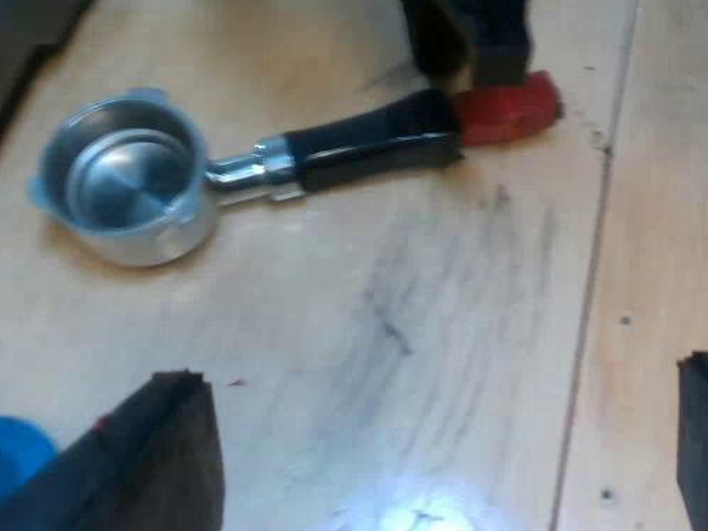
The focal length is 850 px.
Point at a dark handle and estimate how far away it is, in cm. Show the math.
Position in the image: (414, 132)
Edges: (296, 165), (457, 122)
Apparent size = sqrt((457 - 296)^2 + (165 - 122)^2) = 167 px
True size ≈ 6.8 cm
Depth = focal length * true size / apparent size = 850 * 6.8 / 167 = 34.6 cm
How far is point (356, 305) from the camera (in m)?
0.338
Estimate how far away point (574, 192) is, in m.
0.374
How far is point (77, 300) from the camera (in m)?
0.329
